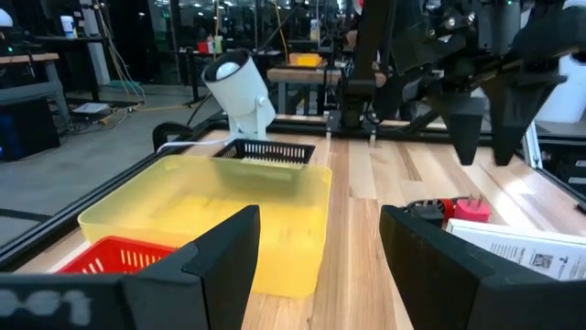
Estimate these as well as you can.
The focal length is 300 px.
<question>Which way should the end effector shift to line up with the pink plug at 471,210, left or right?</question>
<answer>right</answer>
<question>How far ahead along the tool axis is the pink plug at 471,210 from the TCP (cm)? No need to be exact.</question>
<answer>around 24 cm</answer>
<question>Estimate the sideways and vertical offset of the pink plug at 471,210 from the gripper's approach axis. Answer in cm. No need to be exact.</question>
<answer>right: 22 cm / down: 13 cm</answer>
